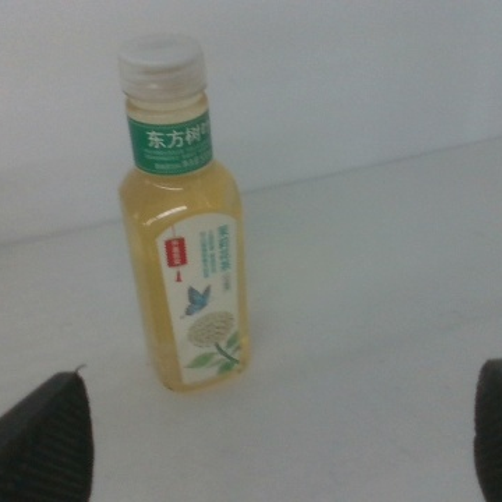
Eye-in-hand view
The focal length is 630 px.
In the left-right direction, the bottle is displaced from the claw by 5cm to the left.
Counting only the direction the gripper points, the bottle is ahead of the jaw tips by 21cm.
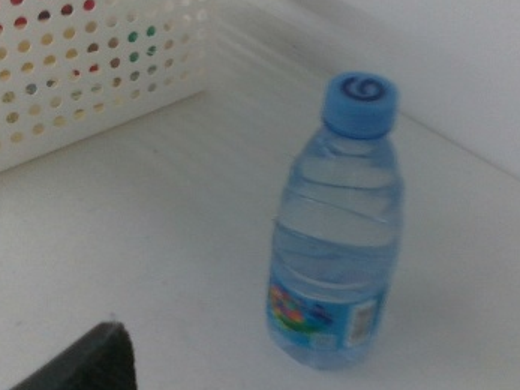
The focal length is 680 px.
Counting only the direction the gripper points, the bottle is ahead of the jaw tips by 18cm.
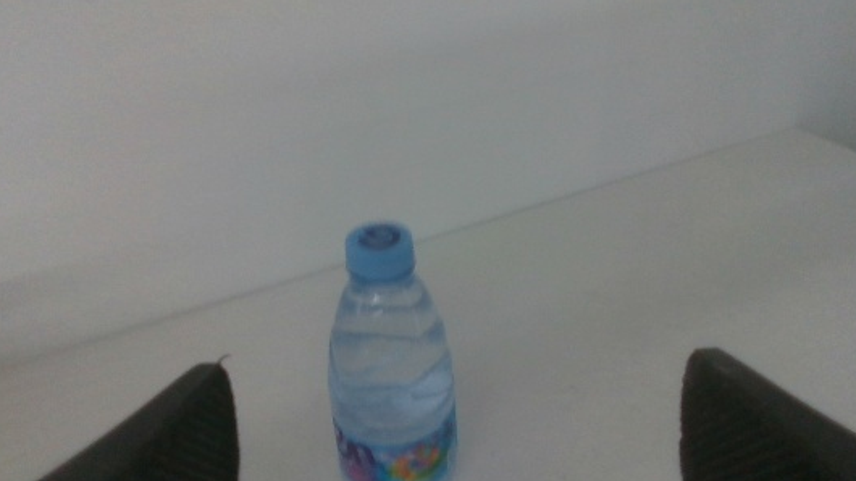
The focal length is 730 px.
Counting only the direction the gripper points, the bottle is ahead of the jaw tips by 20cm.
